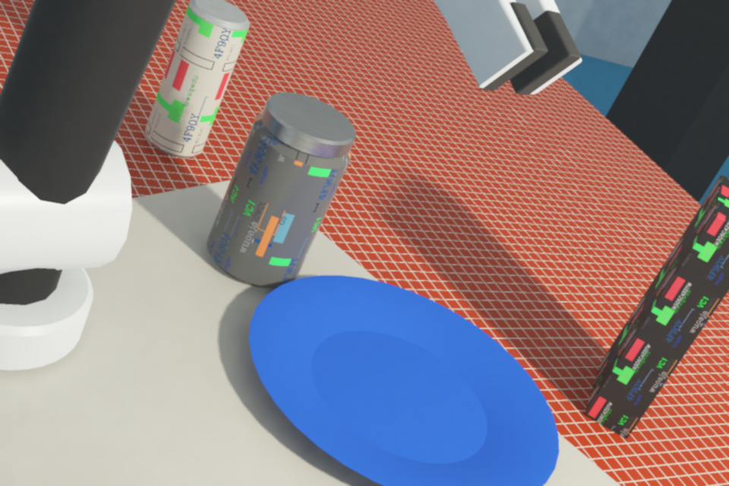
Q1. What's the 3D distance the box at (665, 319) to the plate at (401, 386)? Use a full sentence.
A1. The distance from the box at (665, 319) to the plate at (401, 386) is 8.2 inches.

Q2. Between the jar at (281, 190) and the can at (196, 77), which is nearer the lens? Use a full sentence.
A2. In the comparison between the can at (196, 77) and the jar at (281, 190), the closer to the camera is the jar.

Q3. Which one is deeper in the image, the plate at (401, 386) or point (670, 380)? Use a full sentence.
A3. Of the two, point (670, 380) and the plate at (401, 386), the farther is point (670, 380).

